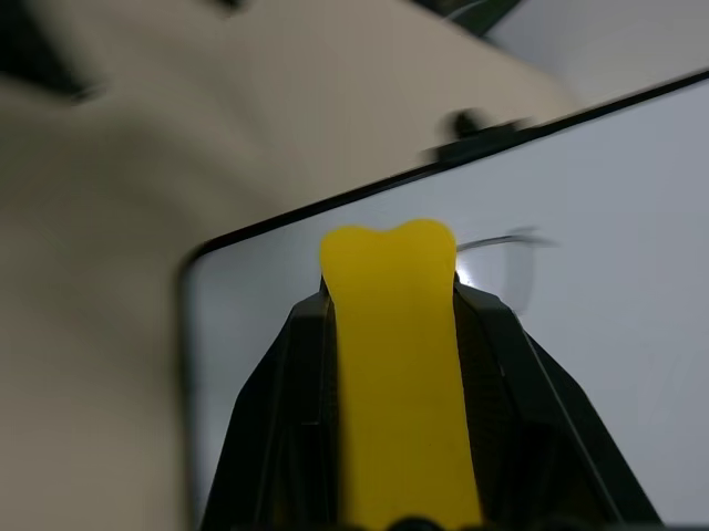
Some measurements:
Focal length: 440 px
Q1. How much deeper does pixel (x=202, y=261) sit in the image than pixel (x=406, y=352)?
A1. 0.055 meters.

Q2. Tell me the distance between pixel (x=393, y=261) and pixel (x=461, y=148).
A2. 0.064 meters.

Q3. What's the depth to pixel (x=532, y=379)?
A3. 0.066 meters.

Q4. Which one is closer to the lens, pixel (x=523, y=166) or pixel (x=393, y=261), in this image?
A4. Pixel (x=393, y=261).

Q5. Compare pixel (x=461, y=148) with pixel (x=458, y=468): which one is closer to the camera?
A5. Pixel (x=458, y=468).

